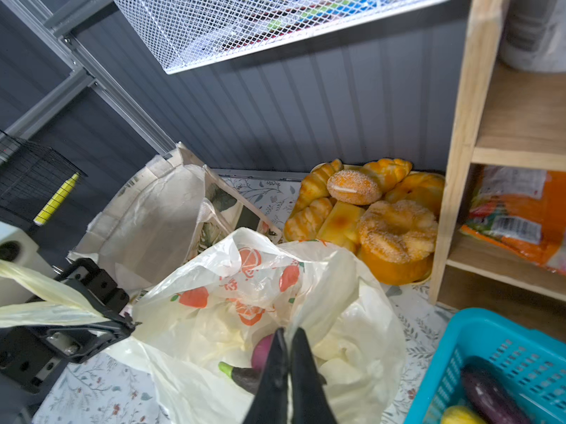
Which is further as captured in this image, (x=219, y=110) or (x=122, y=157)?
(x=122, y=157)

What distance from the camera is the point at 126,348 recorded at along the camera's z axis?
0.243 meters

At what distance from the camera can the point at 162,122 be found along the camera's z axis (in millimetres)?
754

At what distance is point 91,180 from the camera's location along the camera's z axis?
683mm

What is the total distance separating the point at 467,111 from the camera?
113mm

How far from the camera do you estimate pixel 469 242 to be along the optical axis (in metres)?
0.236

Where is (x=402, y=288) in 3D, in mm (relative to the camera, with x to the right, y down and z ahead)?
(204, 121, 400)

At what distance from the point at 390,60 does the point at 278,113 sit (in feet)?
0.820

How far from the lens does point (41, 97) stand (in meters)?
0.580

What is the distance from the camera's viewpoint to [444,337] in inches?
10.31

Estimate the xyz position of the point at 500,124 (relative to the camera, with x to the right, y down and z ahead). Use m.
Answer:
(0.120, -0.046, 0.126)

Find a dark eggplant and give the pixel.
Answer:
(238,377)

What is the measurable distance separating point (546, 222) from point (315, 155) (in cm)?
44.7

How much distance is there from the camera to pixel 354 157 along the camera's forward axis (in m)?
0.544

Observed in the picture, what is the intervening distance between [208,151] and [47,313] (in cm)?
64.3

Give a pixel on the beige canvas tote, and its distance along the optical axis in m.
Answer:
[155,216], 0.518 m

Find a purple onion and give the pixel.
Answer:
(261, 354)

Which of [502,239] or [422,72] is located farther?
[422,72]

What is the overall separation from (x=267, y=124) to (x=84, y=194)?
21.27 inches

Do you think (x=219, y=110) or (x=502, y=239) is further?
(x=219, y=110)
